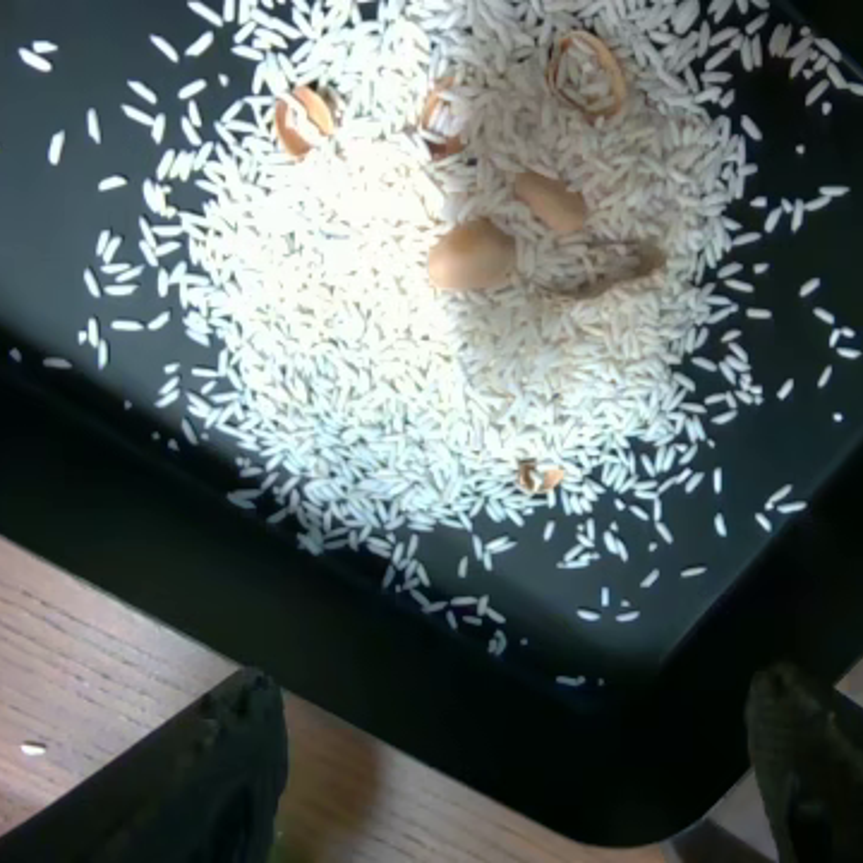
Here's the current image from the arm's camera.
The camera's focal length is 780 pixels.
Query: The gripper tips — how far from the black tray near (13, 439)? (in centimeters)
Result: 13.5 cm
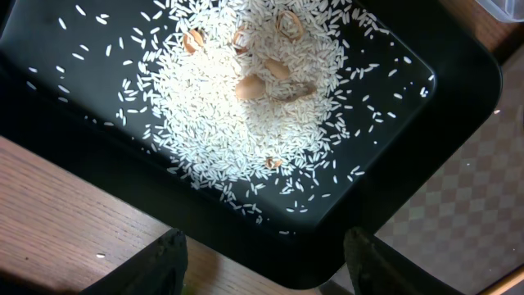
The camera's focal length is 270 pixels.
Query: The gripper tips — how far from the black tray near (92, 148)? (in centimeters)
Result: 13.6 cm
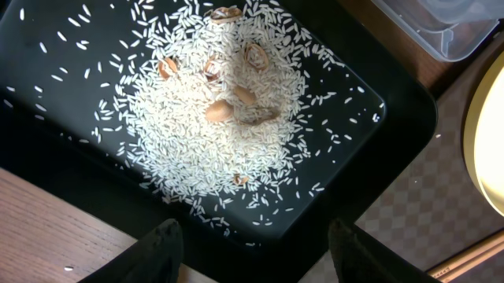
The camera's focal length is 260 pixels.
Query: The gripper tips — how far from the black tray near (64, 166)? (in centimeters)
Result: 14.5 cm
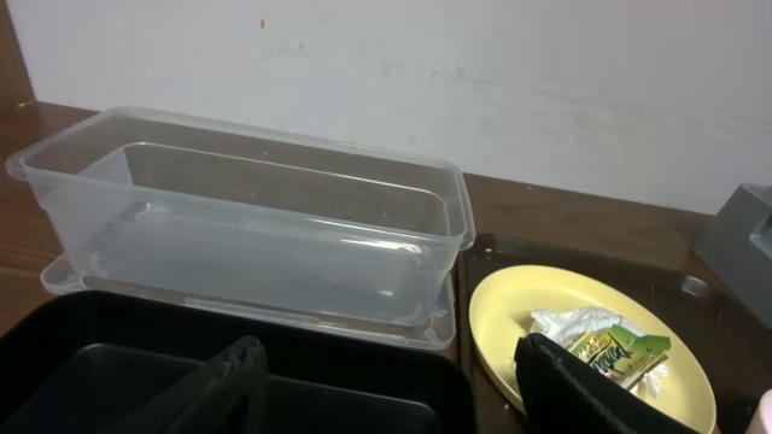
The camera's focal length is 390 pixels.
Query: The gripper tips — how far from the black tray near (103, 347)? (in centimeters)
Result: 26.2 cm
